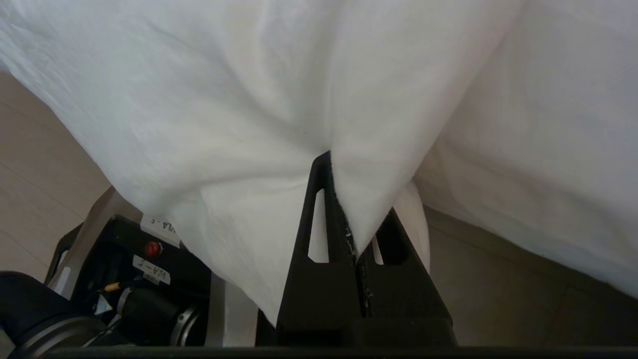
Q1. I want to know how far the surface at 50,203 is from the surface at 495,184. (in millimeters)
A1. 1484 mm

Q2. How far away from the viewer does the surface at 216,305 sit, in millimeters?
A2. 589 mm

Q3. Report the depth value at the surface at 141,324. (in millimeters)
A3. 676 mm

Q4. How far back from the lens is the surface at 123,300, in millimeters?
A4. 708 mm

